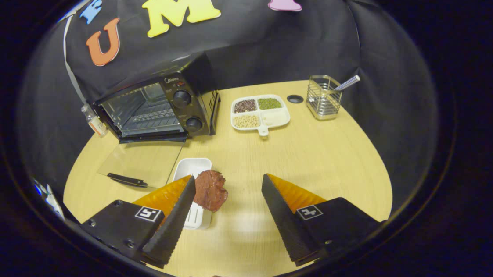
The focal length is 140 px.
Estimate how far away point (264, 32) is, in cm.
47.2
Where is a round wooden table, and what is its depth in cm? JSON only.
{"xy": [317, 159], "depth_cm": 23.9}
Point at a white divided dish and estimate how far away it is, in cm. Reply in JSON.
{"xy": [279, 121], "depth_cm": 33.7}
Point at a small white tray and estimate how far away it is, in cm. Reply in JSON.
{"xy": [193, 168], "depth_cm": 24.7}
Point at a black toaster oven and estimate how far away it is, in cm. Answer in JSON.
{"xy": [159, 107], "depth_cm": 44.4}
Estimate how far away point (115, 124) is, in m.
0.34
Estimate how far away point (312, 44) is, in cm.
47.8
